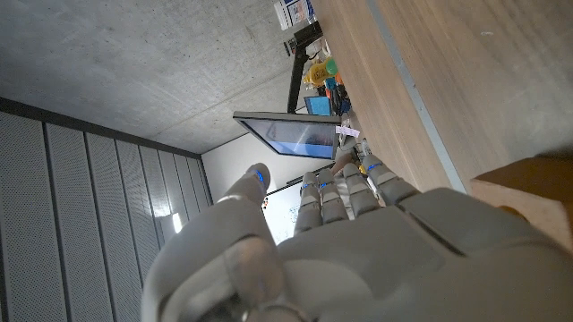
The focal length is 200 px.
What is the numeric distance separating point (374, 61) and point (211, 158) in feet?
8.07

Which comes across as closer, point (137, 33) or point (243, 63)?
point (137, 33)

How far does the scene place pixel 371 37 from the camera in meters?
0.29

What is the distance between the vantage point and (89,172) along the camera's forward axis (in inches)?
51.77

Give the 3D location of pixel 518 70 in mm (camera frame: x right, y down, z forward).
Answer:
(141, -56, 121)

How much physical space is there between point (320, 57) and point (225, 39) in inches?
23.17

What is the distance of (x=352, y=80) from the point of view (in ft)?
1.45

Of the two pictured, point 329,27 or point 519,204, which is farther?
point 329,27

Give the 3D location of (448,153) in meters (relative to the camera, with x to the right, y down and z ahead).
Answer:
(0.170, -0.017, 0.211)

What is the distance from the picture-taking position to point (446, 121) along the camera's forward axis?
196 mm

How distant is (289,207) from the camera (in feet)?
6.72

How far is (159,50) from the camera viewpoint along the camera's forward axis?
1.11m

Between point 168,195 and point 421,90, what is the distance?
208.9cm

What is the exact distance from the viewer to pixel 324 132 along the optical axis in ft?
2.37

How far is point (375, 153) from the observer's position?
17.86 inches

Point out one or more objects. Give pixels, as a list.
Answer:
- wooden block [528,182]

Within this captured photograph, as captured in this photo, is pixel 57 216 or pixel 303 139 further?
pixel 57 216

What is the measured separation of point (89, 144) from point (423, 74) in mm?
1907
